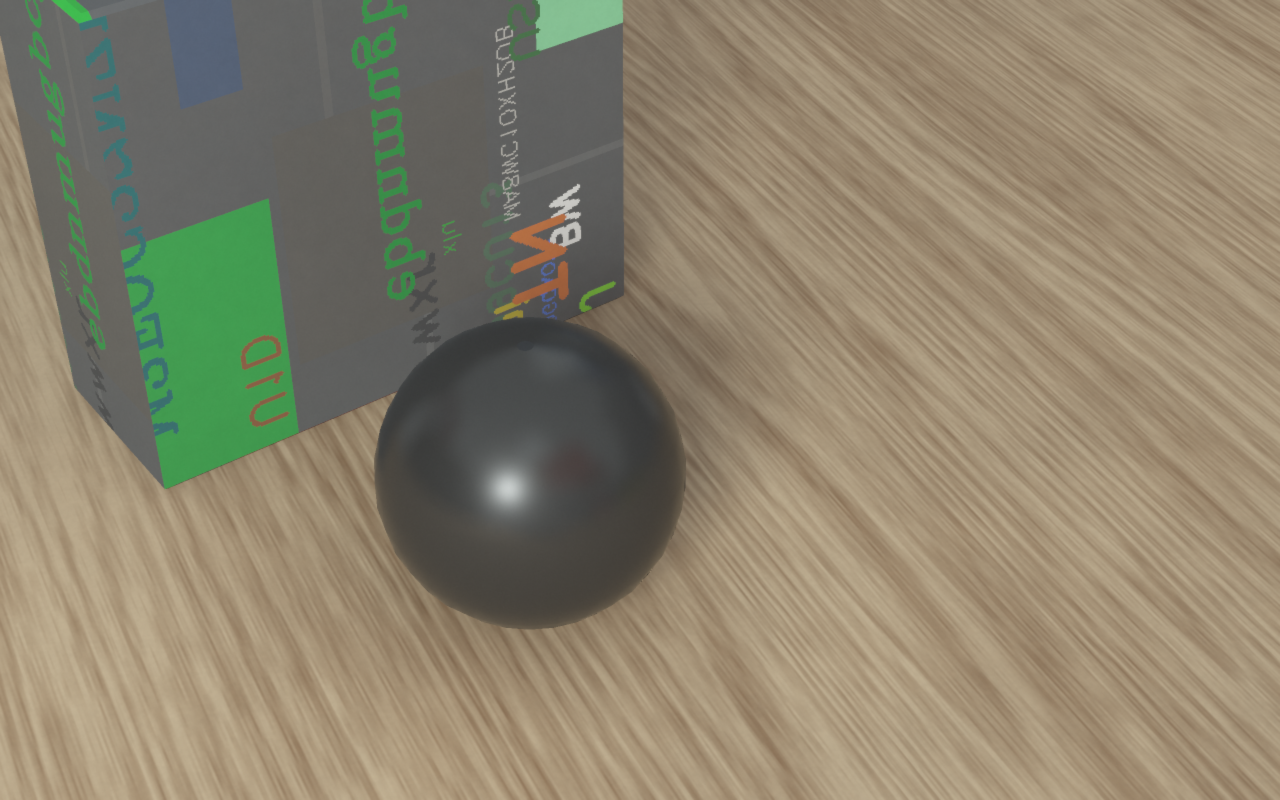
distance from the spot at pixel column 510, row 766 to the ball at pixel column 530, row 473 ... 37 millimeters
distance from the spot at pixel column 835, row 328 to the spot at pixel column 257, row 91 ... 103 millimeters
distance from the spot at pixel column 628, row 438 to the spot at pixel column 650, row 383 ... 12 millimeters
